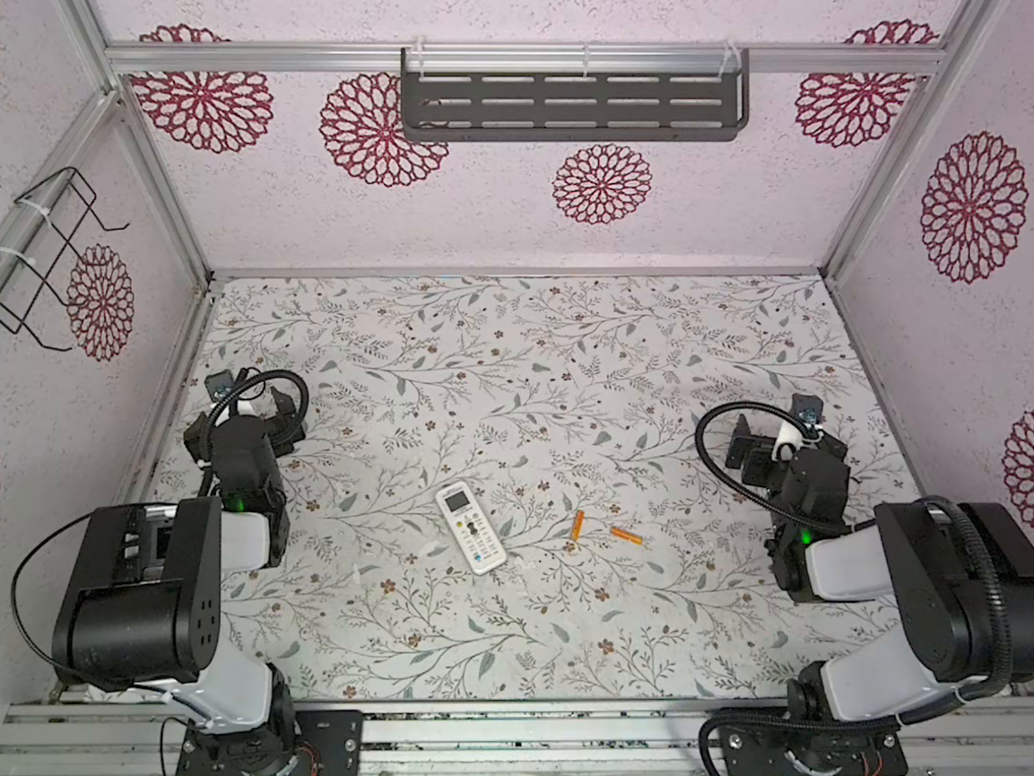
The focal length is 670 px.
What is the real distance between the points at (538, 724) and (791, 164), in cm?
92.7
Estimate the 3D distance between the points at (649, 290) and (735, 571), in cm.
51.5
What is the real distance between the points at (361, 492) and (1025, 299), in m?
0.910
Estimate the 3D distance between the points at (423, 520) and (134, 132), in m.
0.729
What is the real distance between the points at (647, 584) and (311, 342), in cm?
65.3
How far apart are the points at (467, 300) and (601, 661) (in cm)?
62.9
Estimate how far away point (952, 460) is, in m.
0.975
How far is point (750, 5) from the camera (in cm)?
91.3
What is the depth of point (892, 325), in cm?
111.0
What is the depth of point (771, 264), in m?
1.272
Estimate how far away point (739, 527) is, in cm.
92.5
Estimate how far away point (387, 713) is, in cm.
78.3
